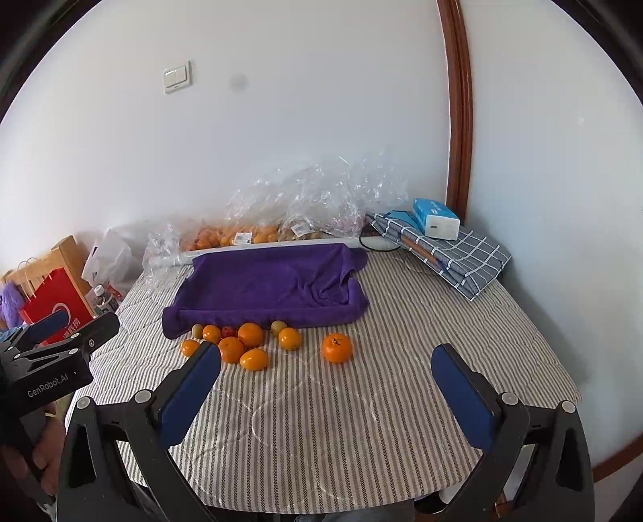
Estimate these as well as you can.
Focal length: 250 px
The depth of point 508,272 is 52.0 cm.
In the real scene, point 508,272 and point 388,270 are separated by 34.5 cm, point to point.
As the crow flies, point 406,226 to point 288,190 is 32.2 cm.
The camera depth at point 288,190 is 63.6 cm.
The camera depth at point 388,270 is 51.9 cm.
